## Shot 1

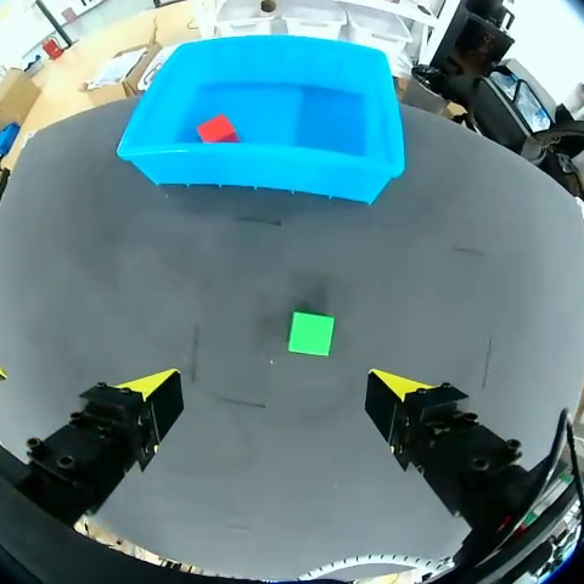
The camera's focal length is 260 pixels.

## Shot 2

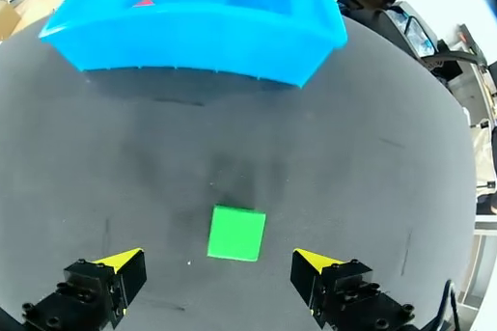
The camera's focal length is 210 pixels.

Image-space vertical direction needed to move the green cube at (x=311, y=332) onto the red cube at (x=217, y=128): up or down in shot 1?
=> Up
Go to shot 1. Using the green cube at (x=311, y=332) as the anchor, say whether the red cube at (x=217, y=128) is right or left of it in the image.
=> Left
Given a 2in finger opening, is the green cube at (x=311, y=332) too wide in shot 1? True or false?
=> False
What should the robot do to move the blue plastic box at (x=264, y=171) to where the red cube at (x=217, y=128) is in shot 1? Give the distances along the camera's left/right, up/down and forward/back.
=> Left 1.8in, up 2.1in, forward 0.4in
